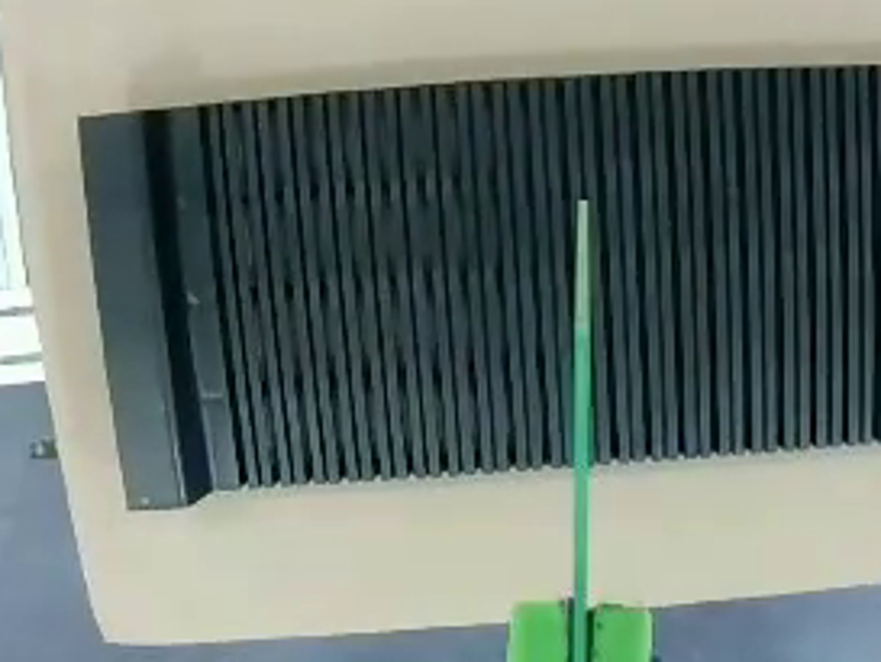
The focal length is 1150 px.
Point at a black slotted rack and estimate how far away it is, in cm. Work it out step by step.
Location: (337, 282)
Edges: (607, 76), (637, 459)
Apparent span = √((637 - 607)² + (459 - 76)²) = 384 px
Real span ≈ 17.5 cm
Depth = focal length · real span / apparent span = 1150 · 17.5 / 384 = 52.4 cm
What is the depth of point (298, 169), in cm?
49.8
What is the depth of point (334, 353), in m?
0.52
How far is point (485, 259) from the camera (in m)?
0.51
